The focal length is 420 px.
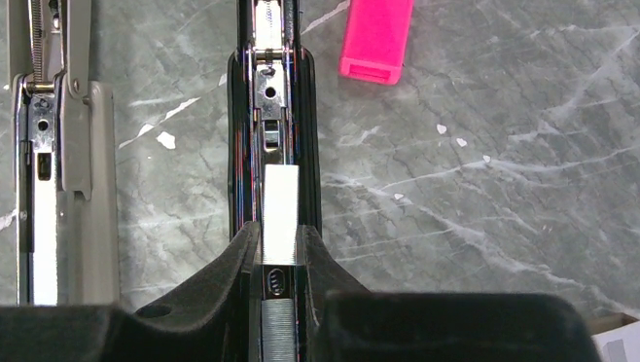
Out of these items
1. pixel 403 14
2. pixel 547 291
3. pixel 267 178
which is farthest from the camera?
pixel 547 291

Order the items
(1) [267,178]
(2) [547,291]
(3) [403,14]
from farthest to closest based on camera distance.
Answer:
(2) [547,291], (3) [403,14], (1) [267,178]

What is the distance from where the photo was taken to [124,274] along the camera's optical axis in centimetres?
18.4

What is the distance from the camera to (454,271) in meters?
0.190

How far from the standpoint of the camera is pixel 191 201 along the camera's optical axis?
0.605ft

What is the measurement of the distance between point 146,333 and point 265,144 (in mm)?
120

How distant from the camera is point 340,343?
3.4 cm

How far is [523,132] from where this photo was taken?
0.628 feet

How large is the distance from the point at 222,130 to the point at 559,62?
153mm

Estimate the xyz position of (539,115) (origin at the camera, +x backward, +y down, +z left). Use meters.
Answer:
(-0.192, -0.029, -0.097)

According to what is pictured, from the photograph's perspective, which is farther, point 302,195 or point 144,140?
point 144,140

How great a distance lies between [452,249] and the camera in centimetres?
19.0

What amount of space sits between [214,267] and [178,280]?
93 mm

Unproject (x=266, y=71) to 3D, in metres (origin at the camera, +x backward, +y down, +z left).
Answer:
(-0.158, -0.041, 0.020)

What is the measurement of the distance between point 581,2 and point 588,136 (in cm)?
6.0

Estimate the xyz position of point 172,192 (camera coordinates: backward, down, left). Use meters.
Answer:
(-0.184, 0.005, 0.065)

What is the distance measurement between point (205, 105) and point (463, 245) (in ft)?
0.427

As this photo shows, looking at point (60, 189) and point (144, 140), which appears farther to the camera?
point (144, 140)

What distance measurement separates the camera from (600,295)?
19.4cm

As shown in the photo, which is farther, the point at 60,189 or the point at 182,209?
the point at 182,209

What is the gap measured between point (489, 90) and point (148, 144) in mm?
153

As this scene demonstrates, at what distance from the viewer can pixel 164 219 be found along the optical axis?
184mm

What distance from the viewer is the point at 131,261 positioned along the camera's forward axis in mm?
184
